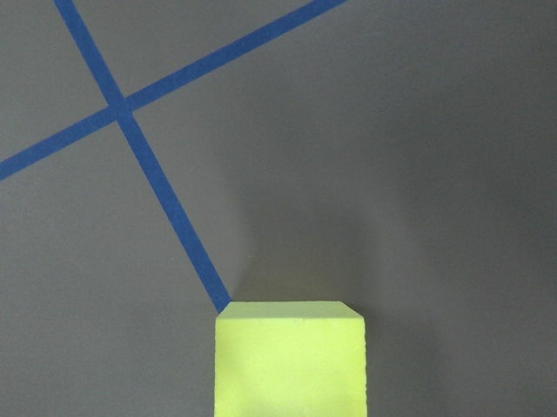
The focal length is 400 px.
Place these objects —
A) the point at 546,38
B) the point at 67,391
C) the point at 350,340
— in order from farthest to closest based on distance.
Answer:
1. the point at 546,38
2. the point at 67,391
3. the point at 350,340

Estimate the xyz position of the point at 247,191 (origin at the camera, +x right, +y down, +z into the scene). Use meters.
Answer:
(-0.018, -0.011, 0.238)

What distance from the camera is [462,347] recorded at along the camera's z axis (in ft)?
0.752

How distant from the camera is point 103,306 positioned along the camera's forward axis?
0.757 feet

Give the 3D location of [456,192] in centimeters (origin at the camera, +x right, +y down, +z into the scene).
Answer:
(10.5, -1.1, 23.8)

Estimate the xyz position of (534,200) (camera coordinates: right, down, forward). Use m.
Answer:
(0.151, -0.006, 0.237)

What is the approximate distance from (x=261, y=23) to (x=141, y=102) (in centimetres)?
8.8

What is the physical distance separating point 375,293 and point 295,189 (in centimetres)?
7.6

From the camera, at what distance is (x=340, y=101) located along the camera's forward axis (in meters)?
0.243

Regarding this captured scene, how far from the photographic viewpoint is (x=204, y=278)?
23.3cm

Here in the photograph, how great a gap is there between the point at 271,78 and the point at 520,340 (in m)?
0.211

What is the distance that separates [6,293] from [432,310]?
0.244 meters

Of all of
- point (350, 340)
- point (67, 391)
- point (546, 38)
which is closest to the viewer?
point (350, 340)

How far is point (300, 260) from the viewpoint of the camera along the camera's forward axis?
9.20 inches

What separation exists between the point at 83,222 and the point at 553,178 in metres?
0.278

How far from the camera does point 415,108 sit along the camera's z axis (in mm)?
243

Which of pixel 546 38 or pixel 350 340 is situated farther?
pixel 546 38

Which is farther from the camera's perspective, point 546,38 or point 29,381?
point 546,38

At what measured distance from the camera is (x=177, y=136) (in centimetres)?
24.1

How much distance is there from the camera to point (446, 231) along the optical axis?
23.6cm

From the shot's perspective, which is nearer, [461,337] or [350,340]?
[350,340]

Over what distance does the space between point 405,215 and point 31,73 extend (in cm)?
24.0

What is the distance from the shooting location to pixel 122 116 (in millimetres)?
242
